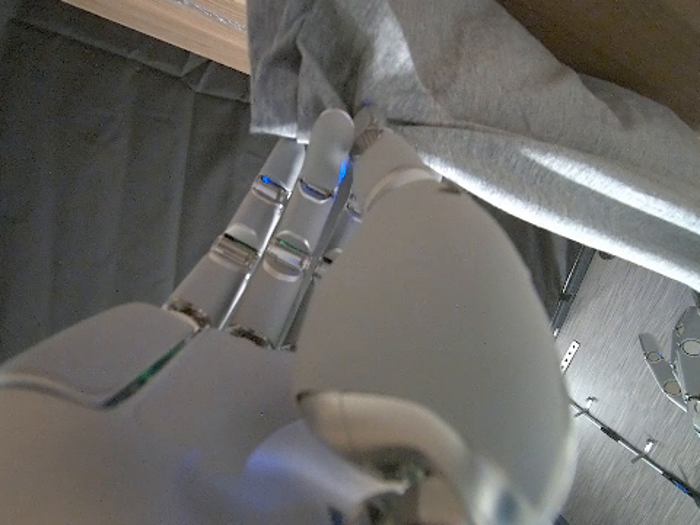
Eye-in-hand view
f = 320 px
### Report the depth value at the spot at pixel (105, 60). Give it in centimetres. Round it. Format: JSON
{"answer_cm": 61}

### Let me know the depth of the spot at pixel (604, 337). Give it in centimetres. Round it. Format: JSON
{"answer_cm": 179}

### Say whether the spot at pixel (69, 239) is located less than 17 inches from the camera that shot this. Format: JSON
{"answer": false}

